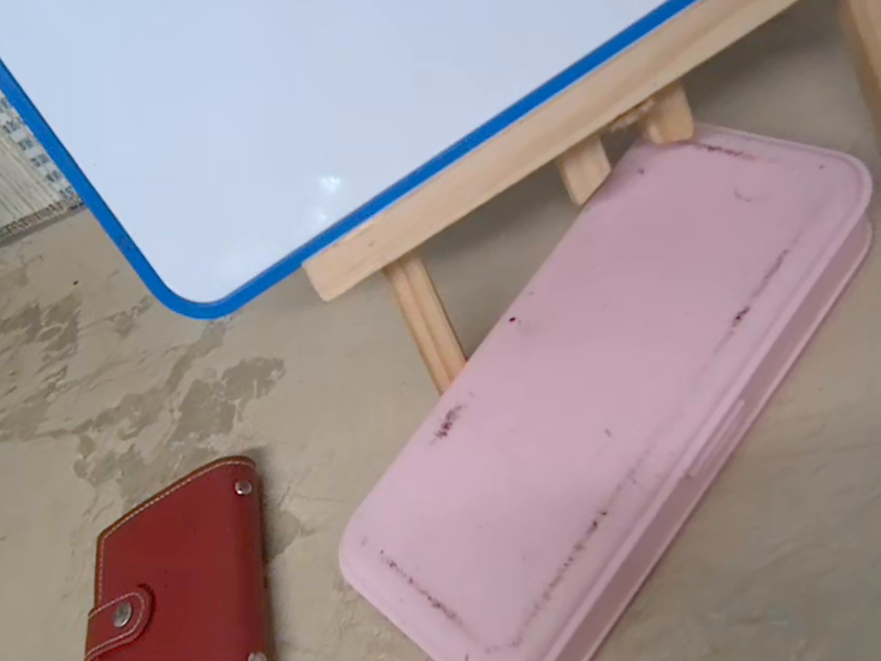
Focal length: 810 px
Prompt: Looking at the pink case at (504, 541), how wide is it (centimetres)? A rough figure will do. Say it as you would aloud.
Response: nine centimetres

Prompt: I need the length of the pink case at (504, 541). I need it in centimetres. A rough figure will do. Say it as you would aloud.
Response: twenty centimetres

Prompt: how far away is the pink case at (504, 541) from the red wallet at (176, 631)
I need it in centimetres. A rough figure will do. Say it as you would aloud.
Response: fourteen centimetres

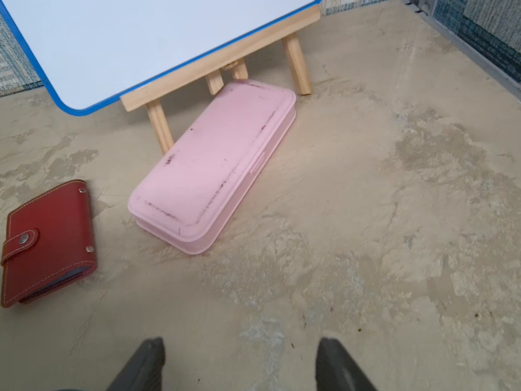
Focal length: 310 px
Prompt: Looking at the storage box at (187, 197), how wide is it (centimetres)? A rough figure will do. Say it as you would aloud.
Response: nine centimetres

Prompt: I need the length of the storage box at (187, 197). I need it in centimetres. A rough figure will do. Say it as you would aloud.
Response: twenty centimetres

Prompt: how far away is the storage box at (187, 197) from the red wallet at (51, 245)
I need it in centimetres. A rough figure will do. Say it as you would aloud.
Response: thirteen centimetres

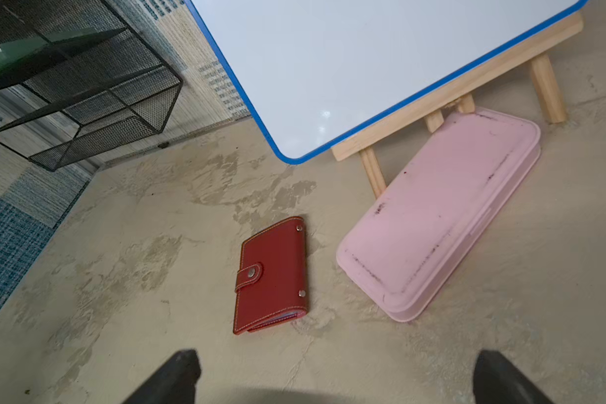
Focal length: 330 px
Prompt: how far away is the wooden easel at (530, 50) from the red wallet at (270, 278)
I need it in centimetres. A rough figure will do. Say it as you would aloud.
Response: thirty-one centimetres

